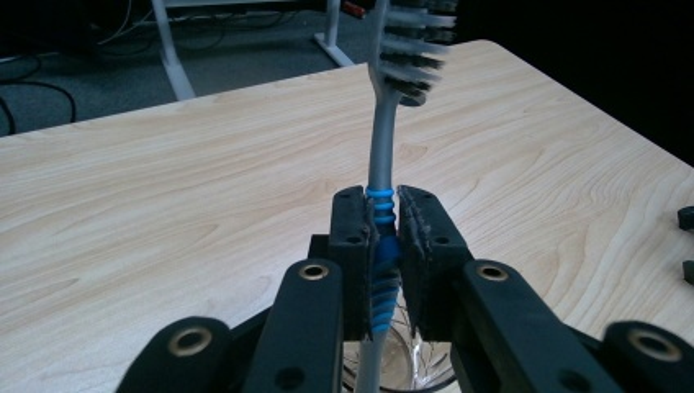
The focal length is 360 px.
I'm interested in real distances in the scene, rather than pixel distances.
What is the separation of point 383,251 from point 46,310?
251 mm

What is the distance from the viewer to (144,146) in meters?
0.332

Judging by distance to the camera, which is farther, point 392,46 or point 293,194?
point 293,194

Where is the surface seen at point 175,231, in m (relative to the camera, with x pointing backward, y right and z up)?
(-0.279, -0.135, -0.027)

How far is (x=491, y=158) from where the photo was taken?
393mm

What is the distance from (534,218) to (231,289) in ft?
0.922

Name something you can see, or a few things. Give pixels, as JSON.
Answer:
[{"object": "grey toothbrush", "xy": [385, 156]}]

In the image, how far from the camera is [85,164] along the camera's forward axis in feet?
1.013

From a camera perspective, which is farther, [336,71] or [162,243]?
[336,71]

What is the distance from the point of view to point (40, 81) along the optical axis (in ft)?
4.479

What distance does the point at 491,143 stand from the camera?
16.19 inches

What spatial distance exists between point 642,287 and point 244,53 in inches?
69.92

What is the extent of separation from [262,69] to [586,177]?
152.7 cm

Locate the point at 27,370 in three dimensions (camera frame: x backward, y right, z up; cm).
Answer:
(-20.6, -18.6, -10.1)

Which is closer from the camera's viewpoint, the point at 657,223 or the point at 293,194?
the point at 293,194

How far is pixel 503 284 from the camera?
67 mm

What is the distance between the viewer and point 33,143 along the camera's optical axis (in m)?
0.315

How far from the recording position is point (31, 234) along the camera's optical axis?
26.0 cm
